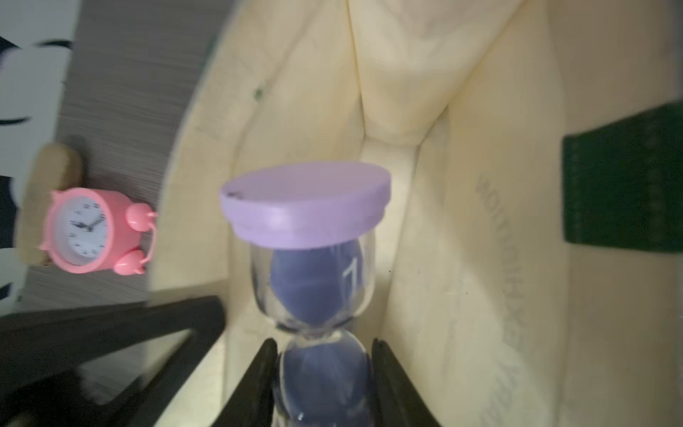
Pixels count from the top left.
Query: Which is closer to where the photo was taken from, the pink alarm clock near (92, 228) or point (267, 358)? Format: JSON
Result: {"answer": "point (267, 358)"}
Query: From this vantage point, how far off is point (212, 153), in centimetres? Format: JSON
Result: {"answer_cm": 10.4}
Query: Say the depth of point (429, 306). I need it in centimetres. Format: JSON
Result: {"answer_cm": 19.6}
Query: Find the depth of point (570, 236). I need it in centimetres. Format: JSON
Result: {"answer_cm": 9.0}
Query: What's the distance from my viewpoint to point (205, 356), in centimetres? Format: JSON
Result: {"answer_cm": 10.6}
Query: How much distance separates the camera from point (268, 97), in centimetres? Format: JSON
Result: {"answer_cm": 10.9}
